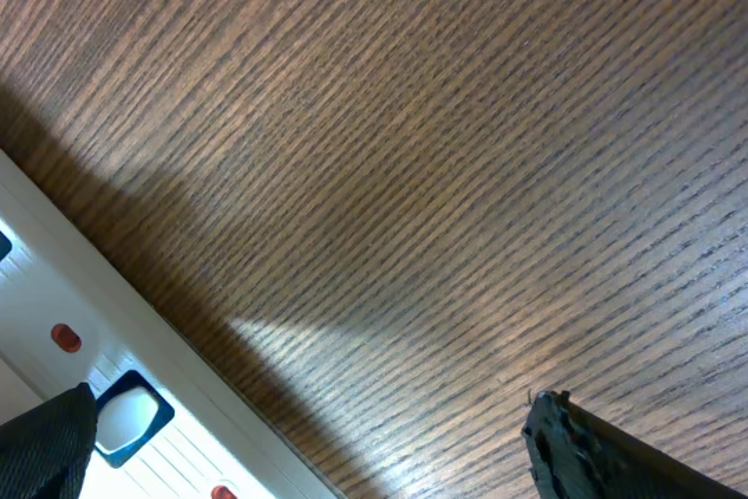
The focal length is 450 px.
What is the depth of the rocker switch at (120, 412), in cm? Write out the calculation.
Actual size ≈ 1.5 cm
Edge pixels: (103, 394), (146, 441)
Apparent size = √((146 - 103)² + (441 - 394)²) = 64 px
Depth = focal length × actual size / apparent size = 450 × 1.5 / 64 = 10.5 cm
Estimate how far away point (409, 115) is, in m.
0.10
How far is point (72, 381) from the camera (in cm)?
10.6
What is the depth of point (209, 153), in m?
0.11
